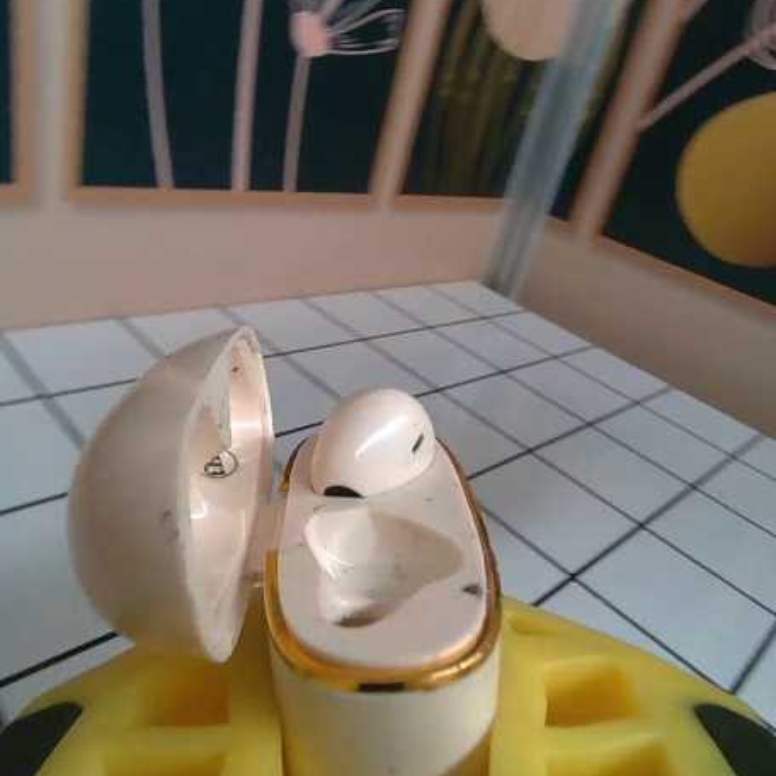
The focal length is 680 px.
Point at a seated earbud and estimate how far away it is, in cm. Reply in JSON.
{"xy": [376, 441], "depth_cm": 8.2}
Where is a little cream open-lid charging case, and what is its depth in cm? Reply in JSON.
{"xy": [370, 557], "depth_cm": 7.2}
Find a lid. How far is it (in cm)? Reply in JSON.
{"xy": [172, 480], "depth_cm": 5.9}
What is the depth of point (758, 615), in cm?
42.3
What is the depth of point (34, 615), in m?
0.301
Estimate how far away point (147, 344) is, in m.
0.543
